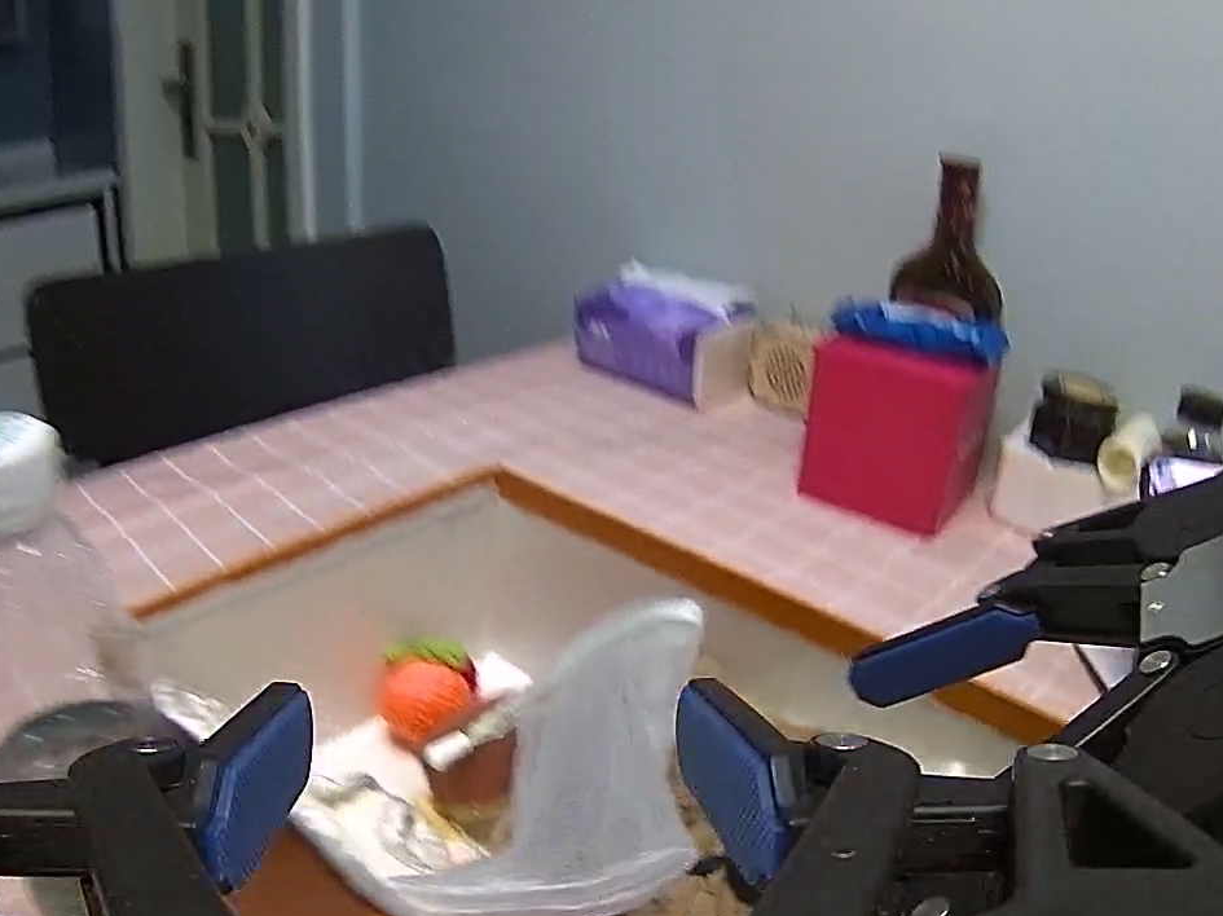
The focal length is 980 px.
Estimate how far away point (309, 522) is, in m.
0.631
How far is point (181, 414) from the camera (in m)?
0.801
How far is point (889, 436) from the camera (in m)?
0.611
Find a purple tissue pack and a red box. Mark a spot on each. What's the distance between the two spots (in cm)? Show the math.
Purple tissue pack: pixel (658, 339), depth ≈ 83.0 cm
Red box: pixel (894, 421), depth ≈ 60.6 cm
Offset in the image plane ≈ 14.7 cm
Depth offset = 83.0 − 60.6 = 22.4 cm
Distance = √(offset in the image plane² + depth offset²) = √(14.7² + 22.4²) = 26.8 cm
